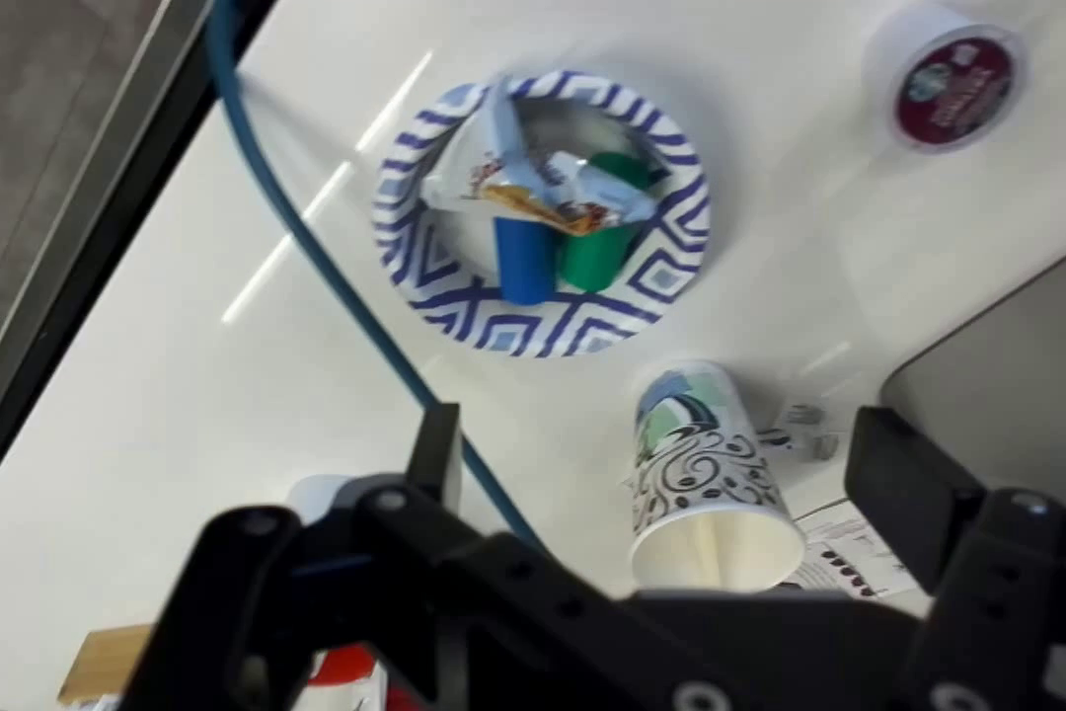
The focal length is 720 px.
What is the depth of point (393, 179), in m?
0.307
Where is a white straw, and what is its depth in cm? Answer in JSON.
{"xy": [705, 554], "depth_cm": 39.9}
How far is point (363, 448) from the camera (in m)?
0.487
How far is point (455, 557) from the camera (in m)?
0.094
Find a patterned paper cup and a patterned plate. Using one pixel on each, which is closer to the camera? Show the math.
Patterned paper cup: pixel (701, 465), depth ≈ 35.8 cm
Patterned plate: pixel (686, 211), depth ≈ 31.8 cm
Compare the depths: 31.8 < 35.8
Closer to the camera: patterned plate
